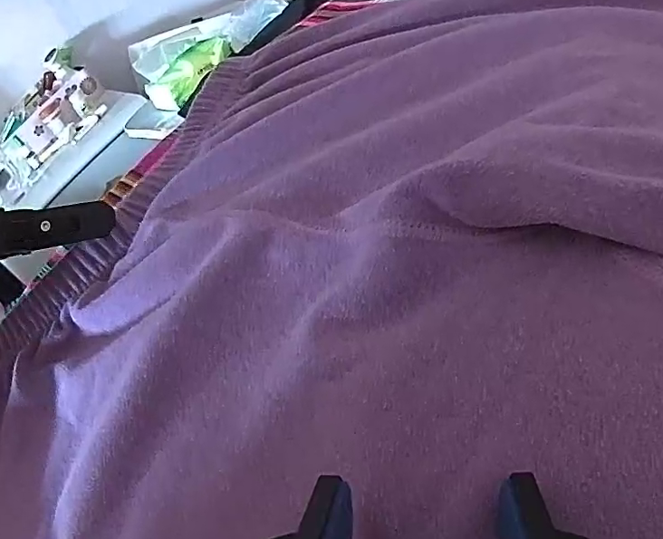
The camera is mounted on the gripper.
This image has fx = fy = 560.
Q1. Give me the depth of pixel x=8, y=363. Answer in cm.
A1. About 25.7 centimeters from the camera.

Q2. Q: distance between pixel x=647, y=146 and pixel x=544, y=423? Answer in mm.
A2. Best guess: 88 millimeters.

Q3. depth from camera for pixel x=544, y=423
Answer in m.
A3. Around 0.122 meters.

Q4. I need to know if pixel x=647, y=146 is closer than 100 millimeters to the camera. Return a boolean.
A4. false

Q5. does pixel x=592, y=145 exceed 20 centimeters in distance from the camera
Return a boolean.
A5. false

